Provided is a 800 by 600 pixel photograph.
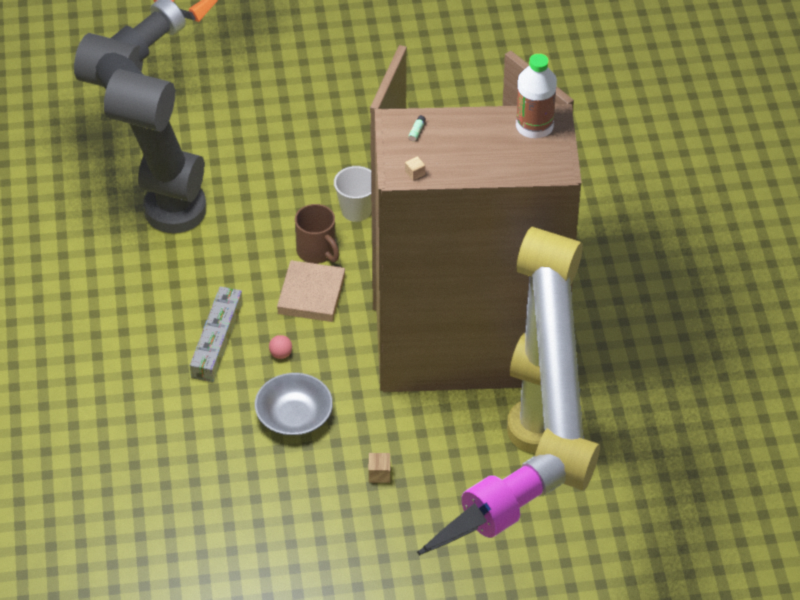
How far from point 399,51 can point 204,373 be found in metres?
0.69

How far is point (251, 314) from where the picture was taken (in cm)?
435.6

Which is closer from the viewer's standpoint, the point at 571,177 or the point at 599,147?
the point at 571,177

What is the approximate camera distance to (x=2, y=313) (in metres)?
4.36

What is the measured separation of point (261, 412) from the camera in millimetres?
4184

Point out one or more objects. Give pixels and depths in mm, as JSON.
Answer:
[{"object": "mug", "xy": [316, 234], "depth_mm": 4373}, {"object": "cup", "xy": [354, 192], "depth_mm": 4527}]

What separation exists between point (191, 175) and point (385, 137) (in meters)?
0.61

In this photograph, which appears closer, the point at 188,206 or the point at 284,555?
the point at 284,555

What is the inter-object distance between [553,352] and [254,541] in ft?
2.16

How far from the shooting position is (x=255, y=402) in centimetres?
418.0

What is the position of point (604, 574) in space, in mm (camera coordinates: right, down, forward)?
(348, 467, 3985)

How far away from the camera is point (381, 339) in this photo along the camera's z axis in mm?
4128

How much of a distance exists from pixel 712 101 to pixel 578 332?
2.206 ft

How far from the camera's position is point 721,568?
3.99m

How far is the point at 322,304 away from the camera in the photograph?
434.1 cm

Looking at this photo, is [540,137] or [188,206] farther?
[188,206]

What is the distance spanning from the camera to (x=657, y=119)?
4685mm

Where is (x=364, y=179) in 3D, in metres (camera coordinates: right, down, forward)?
(-0.068, -0.231, 4.502)
